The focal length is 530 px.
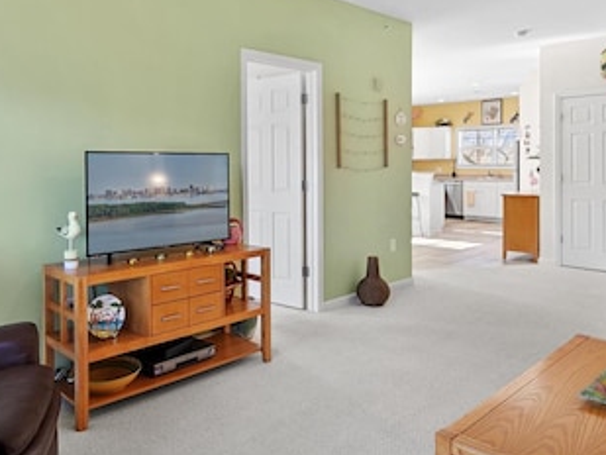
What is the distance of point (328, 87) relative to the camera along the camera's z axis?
14.0ft

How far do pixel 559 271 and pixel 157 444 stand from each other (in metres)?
5.12

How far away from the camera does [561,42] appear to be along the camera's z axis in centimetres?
614

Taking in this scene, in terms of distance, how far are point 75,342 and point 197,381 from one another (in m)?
0.84

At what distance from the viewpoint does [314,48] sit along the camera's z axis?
4.13 metres

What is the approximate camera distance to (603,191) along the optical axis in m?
6.14

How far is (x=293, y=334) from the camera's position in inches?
151

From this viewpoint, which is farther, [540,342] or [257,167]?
[257,167]

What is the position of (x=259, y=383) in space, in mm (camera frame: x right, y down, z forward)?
(-258, 837, 3039)

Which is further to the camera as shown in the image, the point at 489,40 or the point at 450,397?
the point at 489,40

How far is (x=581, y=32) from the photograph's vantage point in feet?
18.7

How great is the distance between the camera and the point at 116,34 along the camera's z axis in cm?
285

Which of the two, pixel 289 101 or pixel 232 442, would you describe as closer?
pixel 232 442

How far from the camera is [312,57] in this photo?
13.5 feet

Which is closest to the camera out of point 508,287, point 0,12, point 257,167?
point 0,12

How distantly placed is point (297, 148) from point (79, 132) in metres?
1.87

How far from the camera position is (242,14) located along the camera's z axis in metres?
3.55

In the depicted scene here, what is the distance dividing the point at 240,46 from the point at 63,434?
2553mm

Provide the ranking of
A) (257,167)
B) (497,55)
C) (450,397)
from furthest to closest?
1. (497,55)
2. (257,167)
3. (450,397)

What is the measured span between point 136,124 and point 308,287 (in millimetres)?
2016

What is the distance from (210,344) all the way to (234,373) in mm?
219

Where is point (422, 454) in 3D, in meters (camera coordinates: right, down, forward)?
(0.47, 0.91, 2.37)

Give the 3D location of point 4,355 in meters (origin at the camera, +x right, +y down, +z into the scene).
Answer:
(-1.13, 0.48, 1.98)
